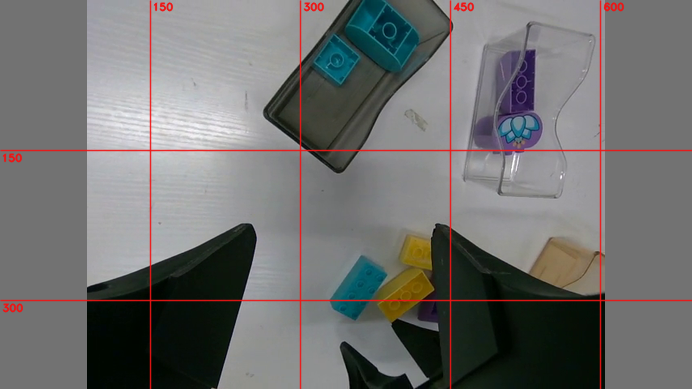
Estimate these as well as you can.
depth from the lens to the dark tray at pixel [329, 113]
317 millimetres, roughly.
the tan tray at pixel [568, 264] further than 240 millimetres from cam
yep
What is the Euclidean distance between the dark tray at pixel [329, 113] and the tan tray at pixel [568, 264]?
approx 391 millimetres
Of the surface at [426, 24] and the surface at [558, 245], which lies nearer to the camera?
It's the surface at [426, 24].
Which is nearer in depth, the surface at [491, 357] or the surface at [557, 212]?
It's the surface at [491, 357].
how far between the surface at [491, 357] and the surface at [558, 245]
I get 430 millimetres.
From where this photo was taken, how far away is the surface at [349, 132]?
About 322 millimetres from the camera.
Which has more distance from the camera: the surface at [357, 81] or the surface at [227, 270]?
Farther: the surface at [357, 81]
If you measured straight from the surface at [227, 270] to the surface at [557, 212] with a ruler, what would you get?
Roughly 440 millimetres.
